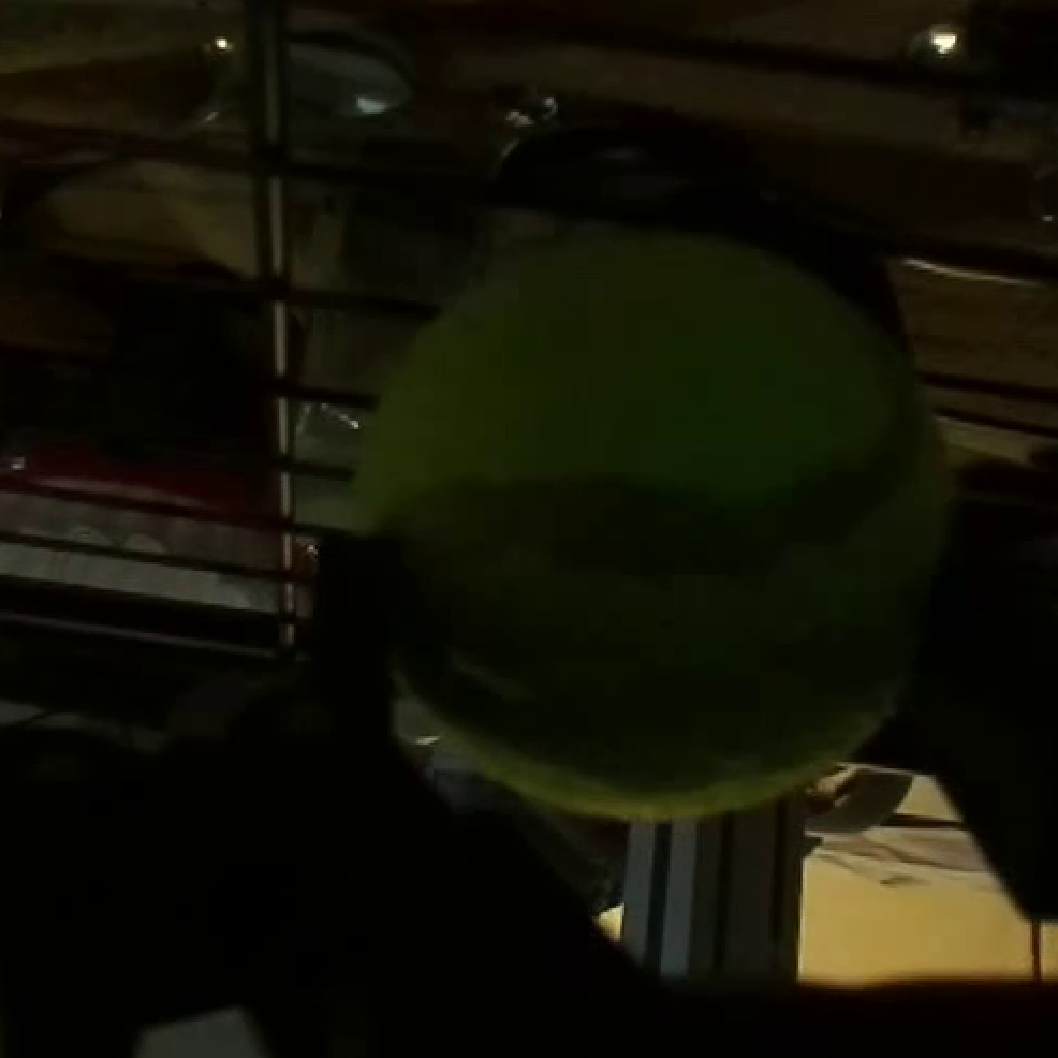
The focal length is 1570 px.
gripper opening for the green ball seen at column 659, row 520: 0.059 m
